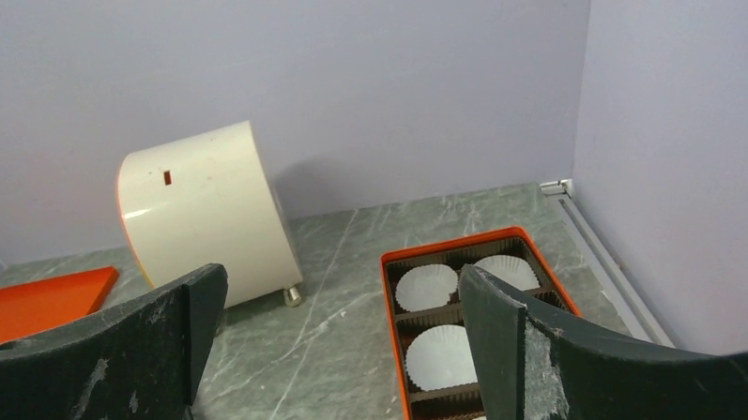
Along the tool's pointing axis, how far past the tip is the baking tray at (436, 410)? Approximately 3.8 cm
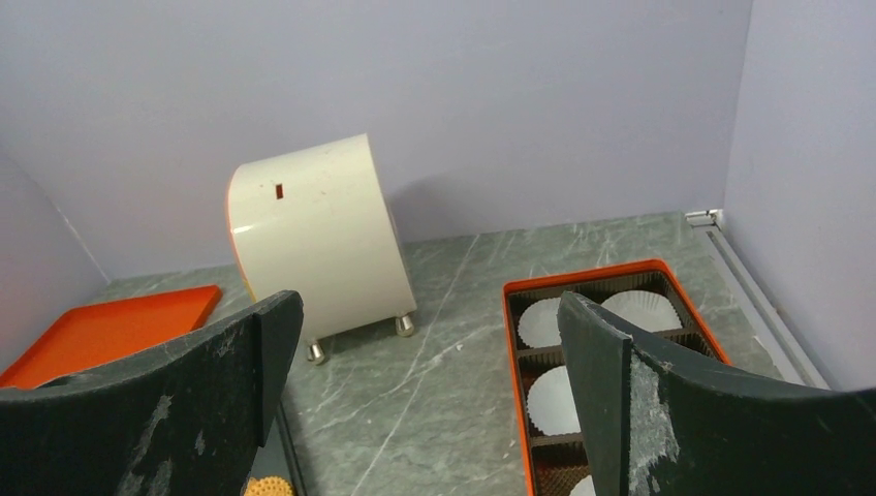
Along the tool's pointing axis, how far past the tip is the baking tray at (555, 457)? Approximately 3.3 cm
